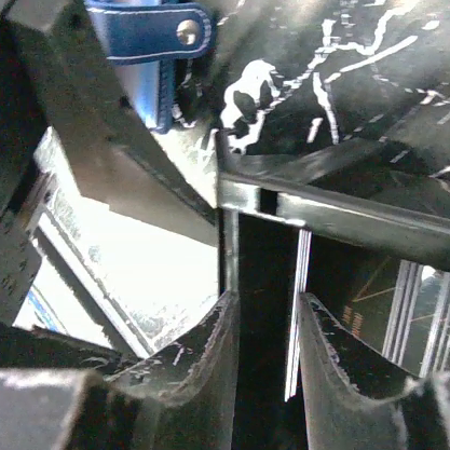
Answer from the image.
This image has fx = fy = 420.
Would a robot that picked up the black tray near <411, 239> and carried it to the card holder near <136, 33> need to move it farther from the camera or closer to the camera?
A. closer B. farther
B. farther
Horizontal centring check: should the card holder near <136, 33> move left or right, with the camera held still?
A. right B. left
A. right
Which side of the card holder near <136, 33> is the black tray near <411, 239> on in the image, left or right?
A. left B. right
B. right
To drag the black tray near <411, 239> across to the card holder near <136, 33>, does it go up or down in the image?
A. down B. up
B. up
